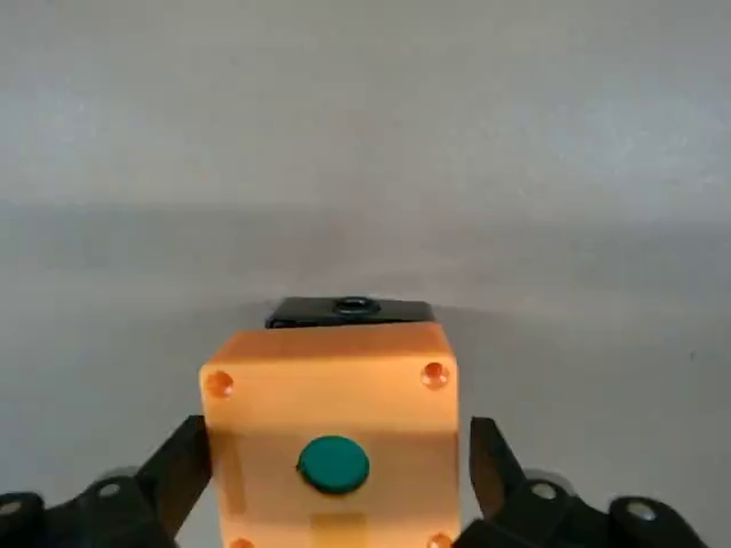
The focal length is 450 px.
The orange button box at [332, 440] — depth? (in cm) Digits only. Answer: 13.1
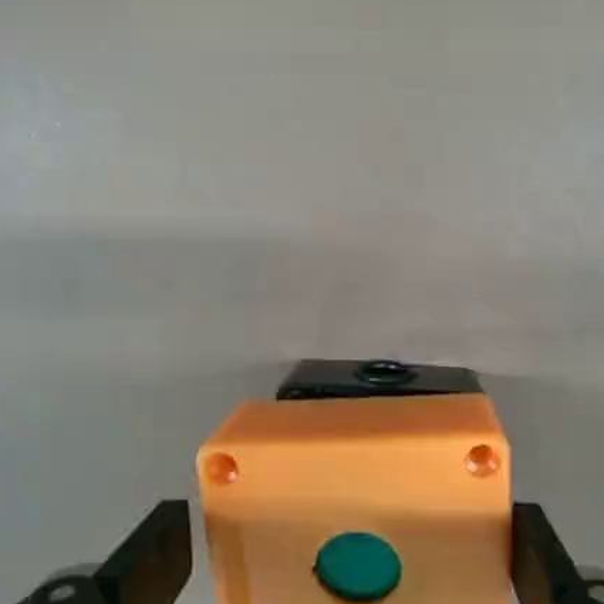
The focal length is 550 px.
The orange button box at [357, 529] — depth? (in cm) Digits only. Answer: 13.2
